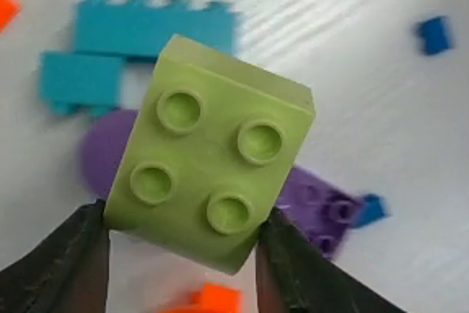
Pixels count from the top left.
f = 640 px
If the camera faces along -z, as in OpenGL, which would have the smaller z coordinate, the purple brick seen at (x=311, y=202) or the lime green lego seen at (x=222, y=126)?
the purple brick
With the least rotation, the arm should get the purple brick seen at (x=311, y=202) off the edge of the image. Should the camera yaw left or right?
left
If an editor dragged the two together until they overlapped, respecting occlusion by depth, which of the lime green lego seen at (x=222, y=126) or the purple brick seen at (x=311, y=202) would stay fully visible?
the lime green lego
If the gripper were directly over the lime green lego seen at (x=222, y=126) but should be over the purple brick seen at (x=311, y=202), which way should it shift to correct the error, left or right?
right
